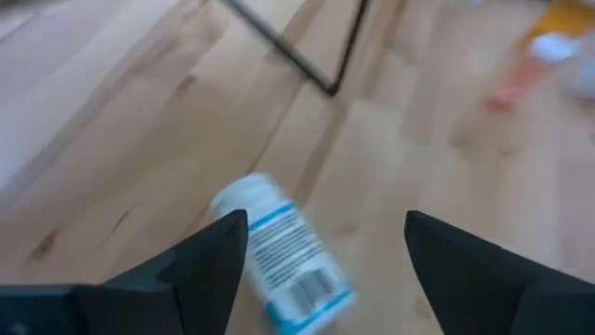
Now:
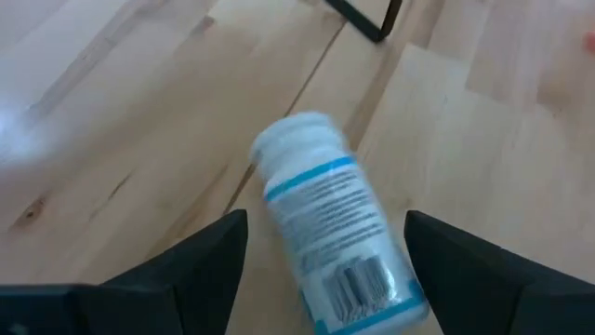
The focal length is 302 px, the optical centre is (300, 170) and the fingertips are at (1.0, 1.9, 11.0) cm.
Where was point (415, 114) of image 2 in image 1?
[359, 158]
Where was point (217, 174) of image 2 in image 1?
[198, 214]
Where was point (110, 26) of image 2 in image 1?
[105, 82]
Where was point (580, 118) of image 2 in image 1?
[482, 158]
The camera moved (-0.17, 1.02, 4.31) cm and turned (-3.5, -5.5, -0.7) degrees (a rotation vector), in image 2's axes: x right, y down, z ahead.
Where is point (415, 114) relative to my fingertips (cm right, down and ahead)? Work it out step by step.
Match in image 1: (359, 158)
Lens distortion: small
Corrected for the turn = (359, 158) rotated by (3.5, 5.5, 0.7) degrees = (390, 140)
Disparity in y = 140 - 114 = 26 px
Pixels from centre = 140 - 170 = -30 px
Depth = (focal length * move down - pixels from centre * move ahead) / disparity = (302 * 1.02 - (-30) * 4.31) / 26 = (308.04 - (-129.3)) / 26 = 437.34 / 26 = 16.8 cm
Right of the camera = (x - centre x) * depth / focal length = (415 - 300) * 16.8 / 302 = 6.4 cm
Down from the camera = (y - centre y) * depth / focal length = (114 - 170) * 16.8 / 302 = -3.1 cm
Offset = (right, down, depth) - fingertips = (6.4, -3.1, 16.8) - (1.0, 1.9, 11.0) = (5.4, -5.0, 5.8) cm
Between the fingers? no
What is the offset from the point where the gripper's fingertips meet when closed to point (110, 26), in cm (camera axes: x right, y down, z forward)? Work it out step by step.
Match in image 1: (105, 82)
Lens distortion: small
Corrected for the turn = (105, 82) rotated by (3.5, 5.5, 0.7) degrees = (142, 65)
Disparity in y = 65 - 26 = 39 px
Pixels from centre = 65 - 170 = -105 px
Depth = (focal length * move down - pixels from centre * move ahead) / disparity = (302 * 1.02 - (-105) * 4.31) / 39 = (308.04 - (-452.55)) / 39 = 760.59 / 39 = 19.5 cm
Right of the camera: about -12.4 cm
Down from the camera: about -9.4 cm
Offset = (right, down, depth) - fingertips = (-12.4, -9.4, 19.5) - (1.0, 1.9, 11.0) = (-13.4, -11.3, 8.5) cm
Between the fingers? no
